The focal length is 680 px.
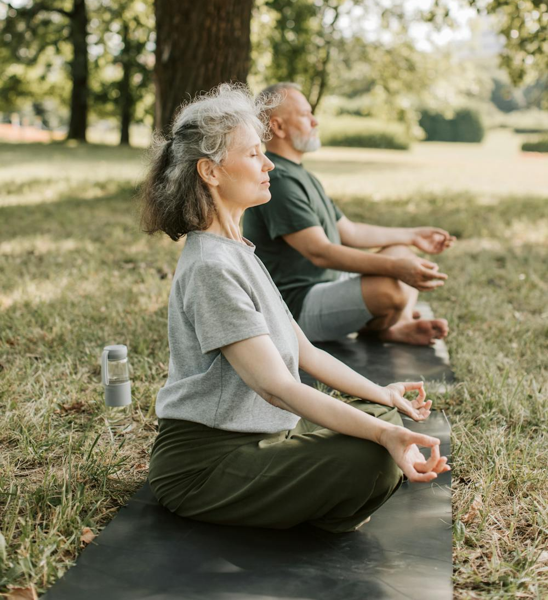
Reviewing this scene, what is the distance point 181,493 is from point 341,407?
0.66 metres

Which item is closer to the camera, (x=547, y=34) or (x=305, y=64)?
(x=547, y=34)

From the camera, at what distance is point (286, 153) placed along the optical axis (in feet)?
12.8

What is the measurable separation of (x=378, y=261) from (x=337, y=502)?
1866mm

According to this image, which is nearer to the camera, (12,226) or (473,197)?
(12,226)

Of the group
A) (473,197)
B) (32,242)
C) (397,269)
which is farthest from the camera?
(473,197)

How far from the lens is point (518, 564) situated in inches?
79.6

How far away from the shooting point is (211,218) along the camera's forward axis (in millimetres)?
2115

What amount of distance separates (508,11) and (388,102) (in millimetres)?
16384

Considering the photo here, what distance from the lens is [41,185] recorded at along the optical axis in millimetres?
10867

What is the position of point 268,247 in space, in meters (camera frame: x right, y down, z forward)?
(-0.03, -0.31, 3.92)

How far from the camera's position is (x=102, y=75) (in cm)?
3045

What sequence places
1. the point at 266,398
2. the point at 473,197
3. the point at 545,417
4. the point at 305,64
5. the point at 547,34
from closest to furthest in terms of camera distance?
the point at 266,398 → the point at 545,417 → the point at 547,34 → the point at 473,197 → the point at 305,64

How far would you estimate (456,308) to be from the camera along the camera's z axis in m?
4.87

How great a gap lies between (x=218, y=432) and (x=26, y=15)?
1766 centimetres

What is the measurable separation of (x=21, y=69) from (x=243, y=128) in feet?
103

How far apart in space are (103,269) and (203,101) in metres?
3.73

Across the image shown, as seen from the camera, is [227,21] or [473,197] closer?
[227,21]

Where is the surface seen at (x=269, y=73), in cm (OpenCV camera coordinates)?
(-13, -690, 2073)

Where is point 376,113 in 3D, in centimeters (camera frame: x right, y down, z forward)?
(397, -720, 2622)

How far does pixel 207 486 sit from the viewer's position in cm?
217

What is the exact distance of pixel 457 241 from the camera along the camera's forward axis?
7371mm

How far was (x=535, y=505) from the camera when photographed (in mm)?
2287
